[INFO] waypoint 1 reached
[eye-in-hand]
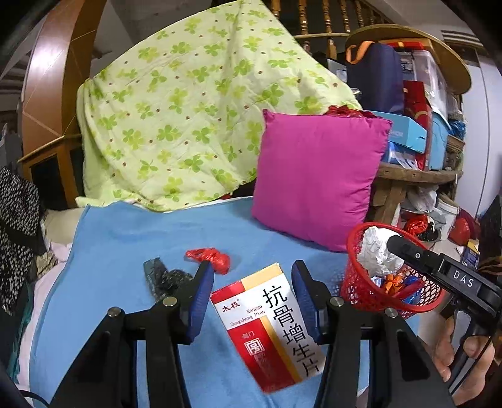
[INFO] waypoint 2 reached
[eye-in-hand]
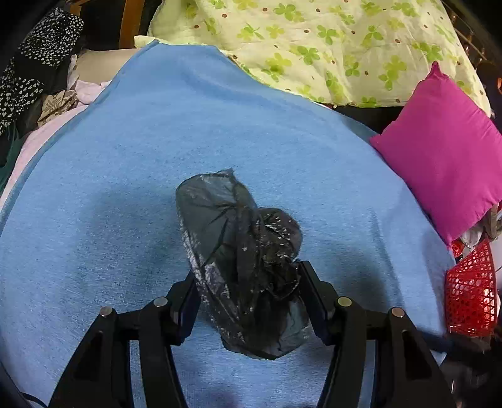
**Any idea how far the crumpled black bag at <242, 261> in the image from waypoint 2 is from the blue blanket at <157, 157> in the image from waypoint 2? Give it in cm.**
They're about 17.9 centimeters apart.

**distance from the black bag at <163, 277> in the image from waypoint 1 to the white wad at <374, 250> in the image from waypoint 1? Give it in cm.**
34.5 centimeters or so.

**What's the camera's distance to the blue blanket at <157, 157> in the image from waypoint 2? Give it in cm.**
Looks like 20.2 centimeters.

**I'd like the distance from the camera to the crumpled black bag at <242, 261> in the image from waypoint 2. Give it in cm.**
I'd say 9.0 centimeters.

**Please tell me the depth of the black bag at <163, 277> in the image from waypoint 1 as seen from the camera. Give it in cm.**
I'd say 32.8 centimeters.

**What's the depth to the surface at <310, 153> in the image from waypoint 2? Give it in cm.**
The depth is 28.5 centimeters.

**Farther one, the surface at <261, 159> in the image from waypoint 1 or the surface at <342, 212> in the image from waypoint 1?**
Farther: the surface at <261, 159> in the image from waypoint 1

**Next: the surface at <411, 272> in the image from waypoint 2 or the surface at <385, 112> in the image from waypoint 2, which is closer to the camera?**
That would be the surface at <411, 272> in the image from waypoint 2.

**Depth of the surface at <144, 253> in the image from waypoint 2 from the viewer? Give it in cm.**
Somewhere near 13.8 centimeters.

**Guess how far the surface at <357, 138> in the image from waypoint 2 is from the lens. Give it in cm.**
Looks like 42.3 centimeters.

